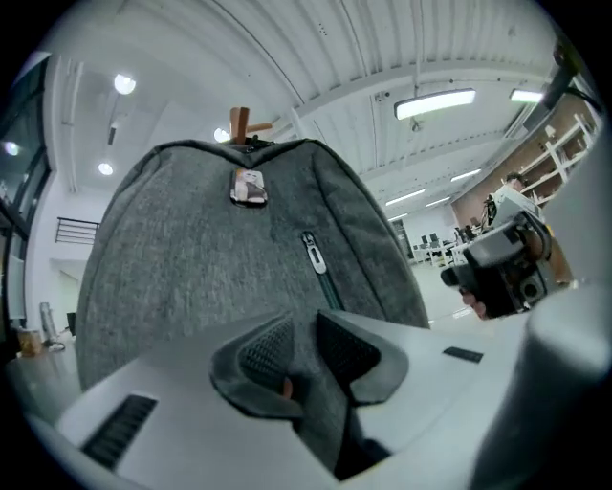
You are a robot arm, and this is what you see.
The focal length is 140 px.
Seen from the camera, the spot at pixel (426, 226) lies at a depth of 3.83 m.
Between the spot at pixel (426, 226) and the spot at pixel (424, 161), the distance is 2.57 m.
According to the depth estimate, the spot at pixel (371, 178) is 2.51 m from the camera.
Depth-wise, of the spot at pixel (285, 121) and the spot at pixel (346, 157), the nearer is the spot at pixel (285, 121).
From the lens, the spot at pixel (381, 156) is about 2.11 m away.
